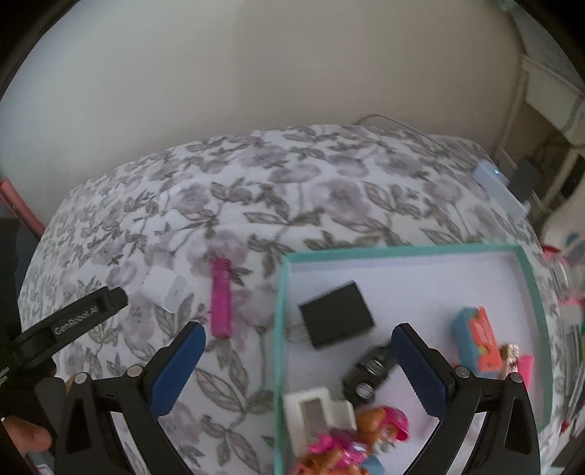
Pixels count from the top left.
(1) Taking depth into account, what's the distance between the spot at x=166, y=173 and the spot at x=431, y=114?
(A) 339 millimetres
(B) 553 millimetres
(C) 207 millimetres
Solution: B
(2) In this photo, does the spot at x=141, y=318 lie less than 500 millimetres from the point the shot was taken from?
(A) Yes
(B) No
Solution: A
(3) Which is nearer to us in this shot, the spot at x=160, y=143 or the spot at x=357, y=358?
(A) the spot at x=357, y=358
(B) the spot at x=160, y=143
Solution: A
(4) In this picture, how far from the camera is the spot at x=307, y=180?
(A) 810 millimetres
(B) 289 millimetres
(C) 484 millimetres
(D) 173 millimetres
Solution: B
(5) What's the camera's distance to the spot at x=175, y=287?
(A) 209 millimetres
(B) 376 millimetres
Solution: A
